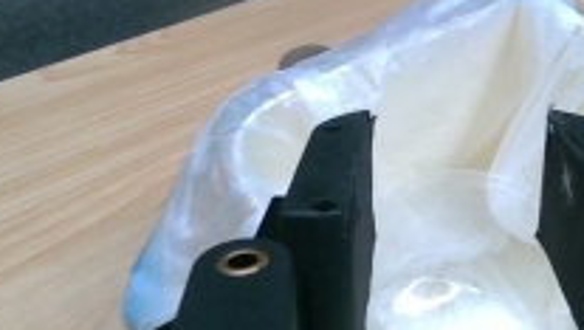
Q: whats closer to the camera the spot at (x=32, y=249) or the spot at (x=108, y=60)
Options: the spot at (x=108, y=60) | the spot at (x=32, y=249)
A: the spot at (x=32, y=249)
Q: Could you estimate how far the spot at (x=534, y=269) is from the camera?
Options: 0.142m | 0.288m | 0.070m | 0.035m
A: 0.288m
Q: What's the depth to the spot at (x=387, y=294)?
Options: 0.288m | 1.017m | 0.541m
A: 0.288m
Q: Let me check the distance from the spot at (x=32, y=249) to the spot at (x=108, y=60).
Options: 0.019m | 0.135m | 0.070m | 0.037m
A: 0.135m
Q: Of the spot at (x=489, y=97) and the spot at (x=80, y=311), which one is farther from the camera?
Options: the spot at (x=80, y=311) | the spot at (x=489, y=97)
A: the spot at (x=80, y=311)
